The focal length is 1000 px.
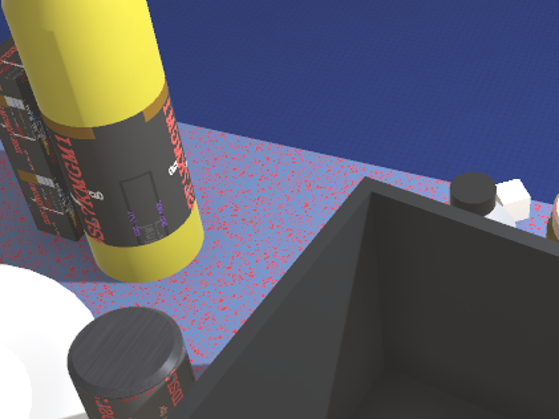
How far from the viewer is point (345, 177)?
2.750 ft

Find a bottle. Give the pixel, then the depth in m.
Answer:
(98, 82), 0.649 m

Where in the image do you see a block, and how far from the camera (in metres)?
(514,199), 0.762 metres

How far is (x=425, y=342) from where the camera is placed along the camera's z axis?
641 mm

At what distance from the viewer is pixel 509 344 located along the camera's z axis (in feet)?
1.94

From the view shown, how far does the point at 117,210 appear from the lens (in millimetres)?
725

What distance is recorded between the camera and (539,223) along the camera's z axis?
77.2cm

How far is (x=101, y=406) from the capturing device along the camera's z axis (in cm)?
56.5

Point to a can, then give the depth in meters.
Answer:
(129, 377), 0.560 meters

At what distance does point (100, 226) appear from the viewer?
74.2 cm

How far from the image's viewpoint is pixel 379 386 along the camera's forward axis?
676 mm
